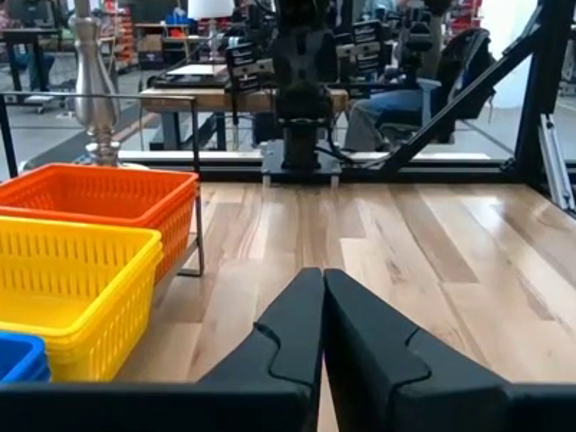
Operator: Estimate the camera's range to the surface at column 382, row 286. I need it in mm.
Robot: 469 millimeters, roughly.
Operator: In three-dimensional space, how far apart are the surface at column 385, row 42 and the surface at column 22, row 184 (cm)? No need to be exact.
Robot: Straight line: 40 centimeters.
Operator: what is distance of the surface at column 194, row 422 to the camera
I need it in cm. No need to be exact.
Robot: It's roughly 3 centimeters from the lens.
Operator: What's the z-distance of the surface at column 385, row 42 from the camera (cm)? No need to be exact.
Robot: Somewhere near 53 centimeters.
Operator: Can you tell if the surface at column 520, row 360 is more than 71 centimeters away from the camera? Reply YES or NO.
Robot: NO.
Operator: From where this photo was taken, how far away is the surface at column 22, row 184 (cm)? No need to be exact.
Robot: Depth: 40 centimeters.
